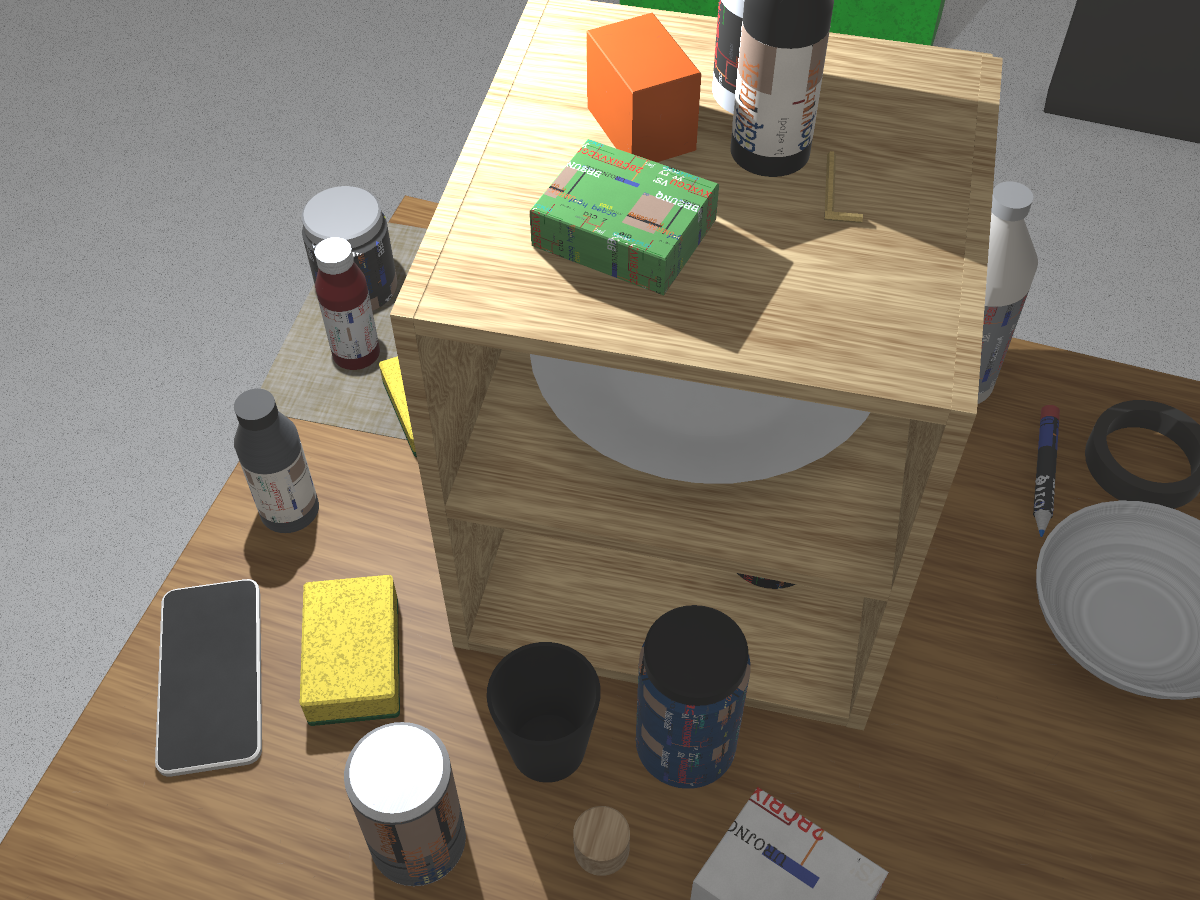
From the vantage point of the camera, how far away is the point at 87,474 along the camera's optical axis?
6.259 feet

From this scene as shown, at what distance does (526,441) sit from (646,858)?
29.8 centimetres

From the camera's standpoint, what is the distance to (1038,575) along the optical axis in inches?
39.07

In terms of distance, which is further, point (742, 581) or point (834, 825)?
point (742, 581)

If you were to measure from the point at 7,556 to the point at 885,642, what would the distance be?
1.389 metres

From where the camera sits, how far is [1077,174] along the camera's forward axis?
2.287 metres

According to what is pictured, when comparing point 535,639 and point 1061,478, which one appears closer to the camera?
point 535,639

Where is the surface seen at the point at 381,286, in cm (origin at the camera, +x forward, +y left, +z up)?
(119.7, 19.8, 14.8)

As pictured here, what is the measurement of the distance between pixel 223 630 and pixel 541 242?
1.475 ft

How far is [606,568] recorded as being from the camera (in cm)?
103.4

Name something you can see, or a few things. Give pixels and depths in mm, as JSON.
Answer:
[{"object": "jar", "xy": [691, 695], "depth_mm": 827}, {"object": "bottle", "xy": [274, 463], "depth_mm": 999}]

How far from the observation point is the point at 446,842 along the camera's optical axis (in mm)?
863

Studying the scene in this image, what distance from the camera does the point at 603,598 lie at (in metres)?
1.018

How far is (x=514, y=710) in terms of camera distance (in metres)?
0.943

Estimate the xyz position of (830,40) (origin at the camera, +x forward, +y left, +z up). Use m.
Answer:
(0.858, -0.150, 0.266)

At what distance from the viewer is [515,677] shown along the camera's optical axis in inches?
36.33

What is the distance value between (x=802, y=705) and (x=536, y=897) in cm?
23.3

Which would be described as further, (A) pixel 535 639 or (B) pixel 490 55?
(B) pixel 490 55
